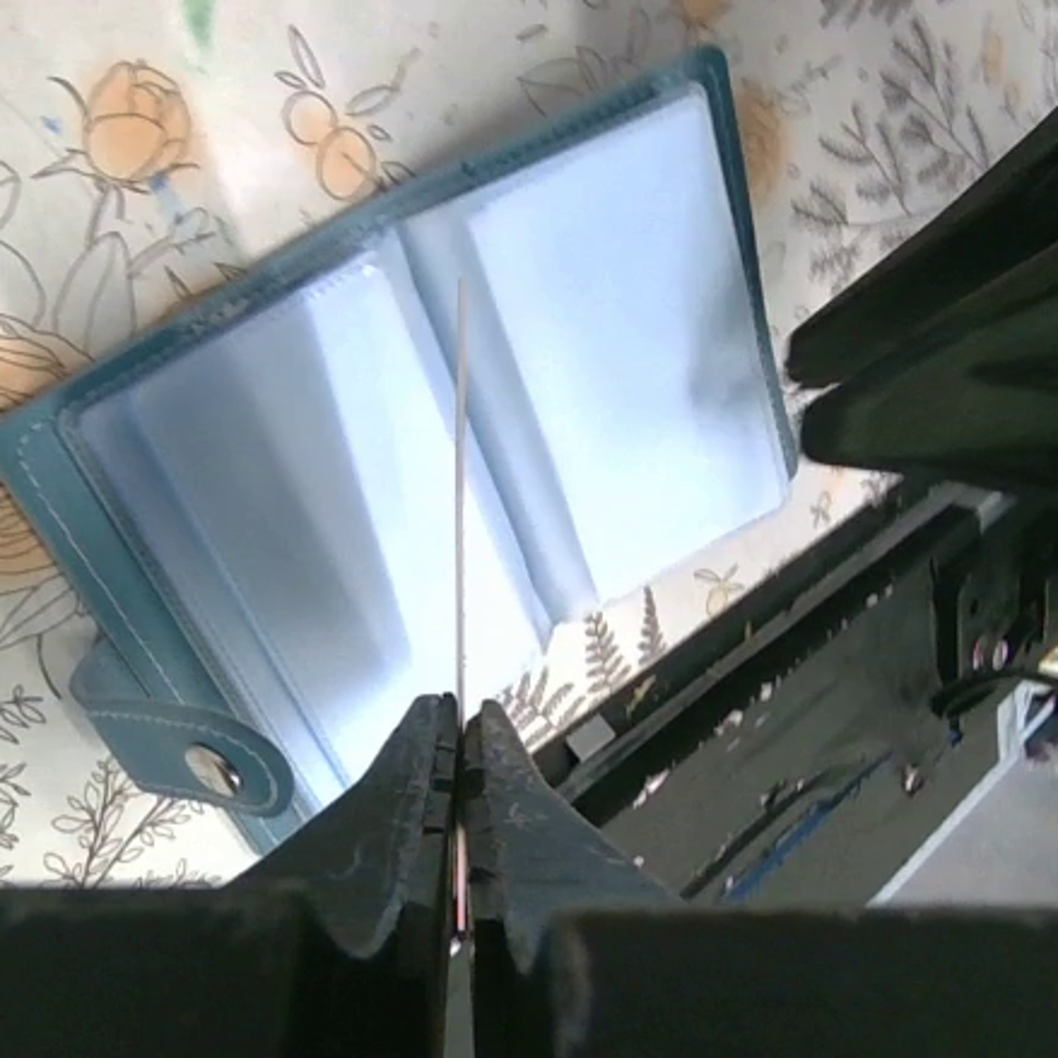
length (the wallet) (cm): 15
